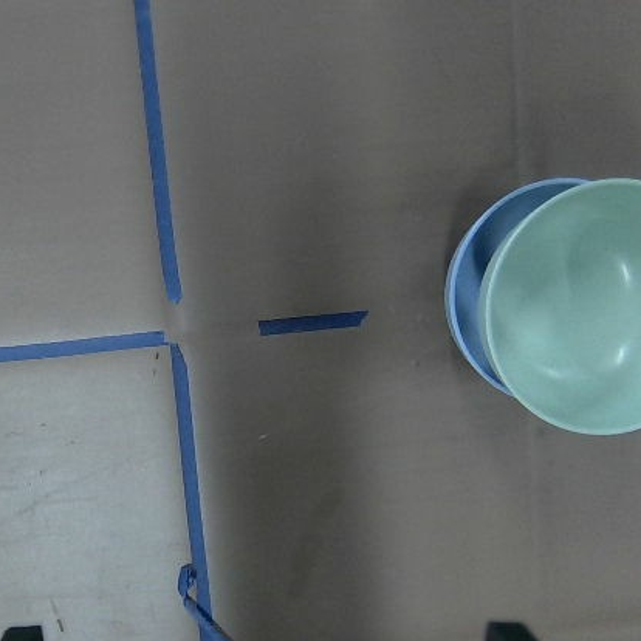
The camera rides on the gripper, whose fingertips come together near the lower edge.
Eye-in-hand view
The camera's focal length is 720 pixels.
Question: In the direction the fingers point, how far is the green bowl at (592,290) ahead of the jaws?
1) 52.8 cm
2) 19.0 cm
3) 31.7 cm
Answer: 3

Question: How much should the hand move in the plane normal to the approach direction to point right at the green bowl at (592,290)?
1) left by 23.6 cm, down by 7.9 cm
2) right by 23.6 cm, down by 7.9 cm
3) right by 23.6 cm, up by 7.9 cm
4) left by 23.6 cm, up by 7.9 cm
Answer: 3

